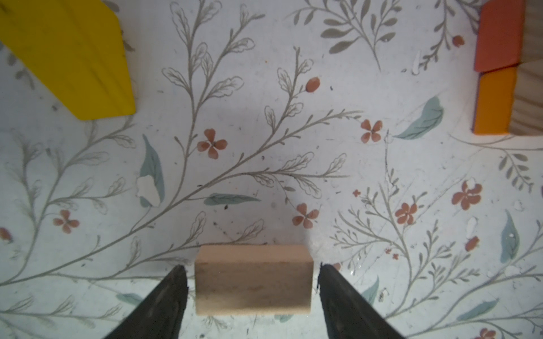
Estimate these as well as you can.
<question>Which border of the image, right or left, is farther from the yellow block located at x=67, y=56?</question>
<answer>right</answer>
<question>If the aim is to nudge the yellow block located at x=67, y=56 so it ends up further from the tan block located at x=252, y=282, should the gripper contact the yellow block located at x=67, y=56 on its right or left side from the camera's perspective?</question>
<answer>right</answer>
